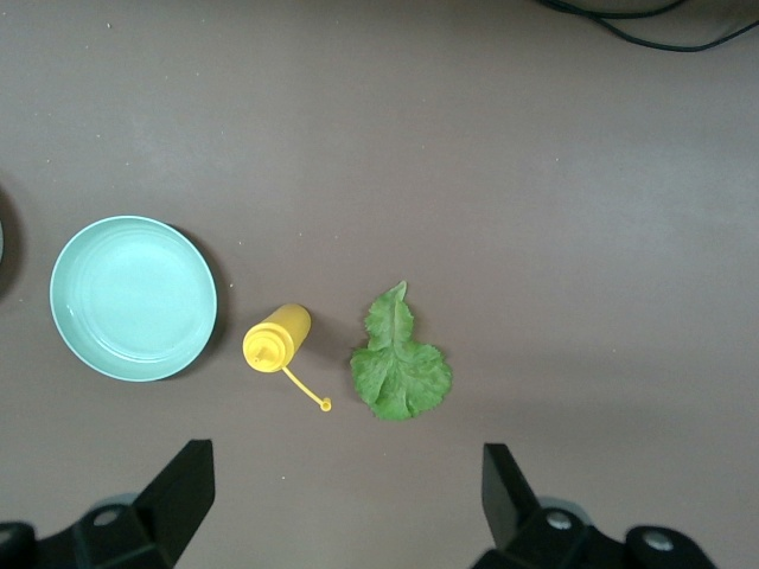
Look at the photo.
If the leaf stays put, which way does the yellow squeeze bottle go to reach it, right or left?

right

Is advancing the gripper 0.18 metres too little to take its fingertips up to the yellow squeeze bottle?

yes

